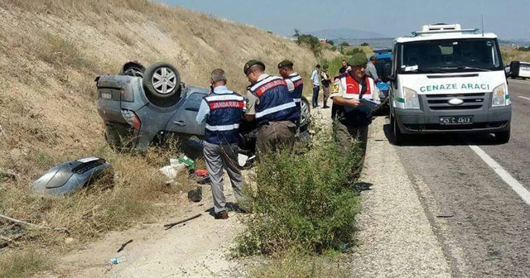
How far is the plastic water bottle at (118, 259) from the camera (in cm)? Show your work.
Opposite edges: (108, 262), (126, 257)
Real size ≈ 18.3 cm
Size in pixels = √((126 − 108)² + (262 − 257)²) = 19 px
Focal length ≈ 570 px
Distance = focal length × real size ÷ size in pixels = 570 × 18.3 ÷ 19 = 549.0 cm
